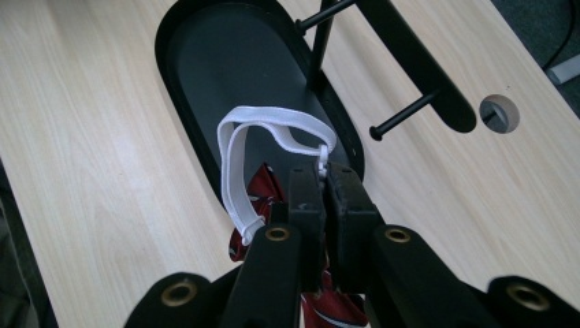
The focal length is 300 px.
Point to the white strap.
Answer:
(274, 123)

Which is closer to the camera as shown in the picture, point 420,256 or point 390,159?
point 420,256

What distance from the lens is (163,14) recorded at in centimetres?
35.8

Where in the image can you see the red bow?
(264, 186)

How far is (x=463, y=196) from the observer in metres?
0.326

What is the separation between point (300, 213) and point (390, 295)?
0.028 m

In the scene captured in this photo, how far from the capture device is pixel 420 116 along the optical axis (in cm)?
34.5

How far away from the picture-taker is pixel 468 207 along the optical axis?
12.76 inches

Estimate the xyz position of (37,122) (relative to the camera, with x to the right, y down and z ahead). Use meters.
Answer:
(-0.274, -0.045, 0.321)

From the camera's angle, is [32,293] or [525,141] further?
[525,141]

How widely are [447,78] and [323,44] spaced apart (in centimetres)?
13.9

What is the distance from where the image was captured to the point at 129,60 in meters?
0.342

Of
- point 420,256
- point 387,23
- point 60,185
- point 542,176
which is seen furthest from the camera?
point 542,176

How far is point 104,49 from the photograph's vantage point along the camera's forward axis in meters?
0.344

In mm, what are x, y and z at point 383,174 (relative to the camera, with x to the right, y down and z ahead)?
(104, 12, 327)

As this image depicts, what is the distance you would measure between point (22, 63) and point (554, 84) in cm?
157.8

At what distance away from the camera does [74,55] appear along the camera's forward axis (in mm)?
341

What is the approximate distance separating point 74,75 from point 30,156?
10.0 centimetres

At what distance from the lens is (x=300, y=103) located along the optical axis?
33.9cm
